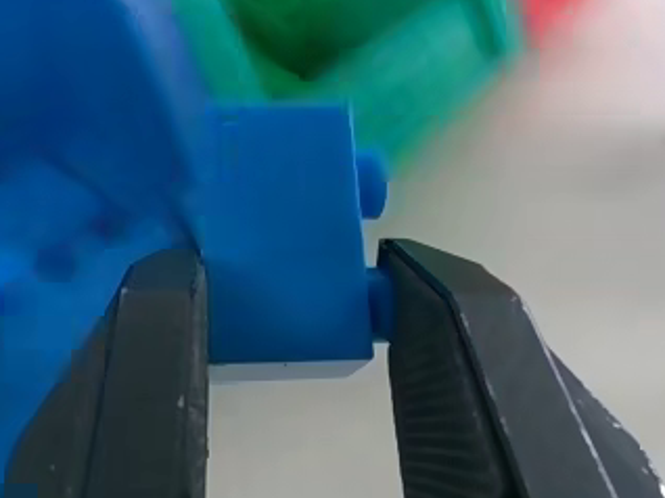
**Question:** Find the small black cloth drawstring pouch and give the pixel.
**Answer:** not in this picture

